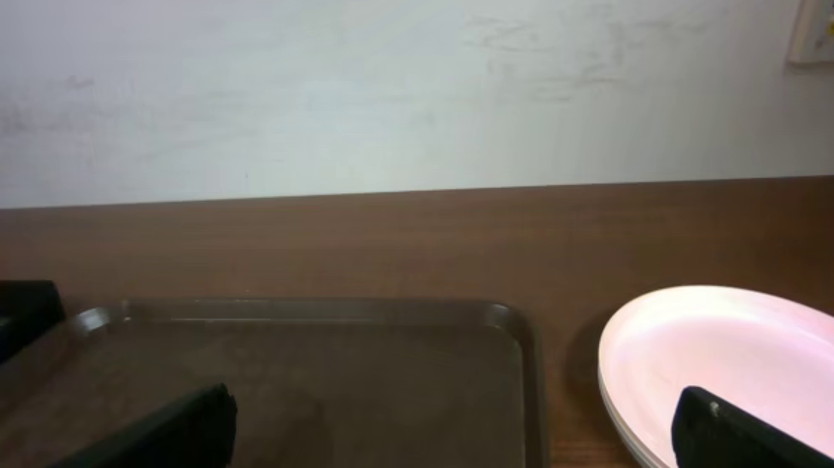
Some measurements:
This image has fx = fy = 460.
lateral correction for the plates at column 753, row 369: right
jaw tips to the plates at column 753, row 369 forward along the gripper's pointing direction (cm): 17.1
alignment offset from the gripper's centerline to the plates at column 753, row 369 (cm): right: 20.0 / down: 13.5
